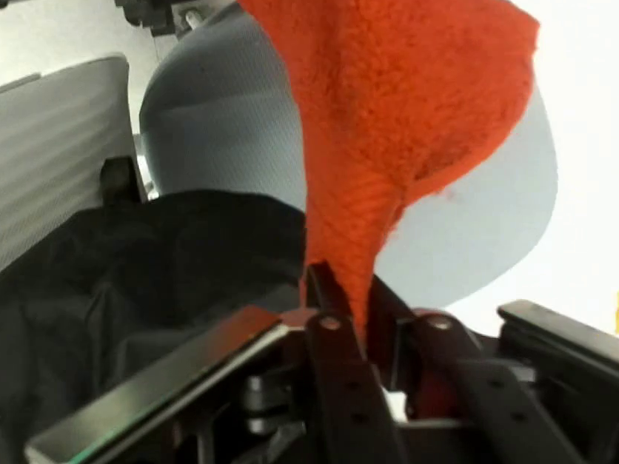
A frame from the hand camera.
Out of the chair at <226, 128> and pixel <352, 439>, which one is the farther away?
Answer: the chair at <226, 128>
Out of pixel <449, 285> and pixel <410, 183>, which one is the farther away?
Answer: pixel <449, 285>
Out of pixel <435, 138> and pixel <616, 82>, which one is the farther away?
Answer: pixel <616, 82>
Out of pixel <57, 46> and pixel <598, 402>, which one is the farther away?
Answer: pixel <57, 46>
The chair at <226, 128> to pixel <410, 183>, how far in centimetres?
Answer: 55.5 cm
Straight-line distance, pixel <435, 138> to pixel <598, 402> in centimetres?
Answer: 7.8 cm
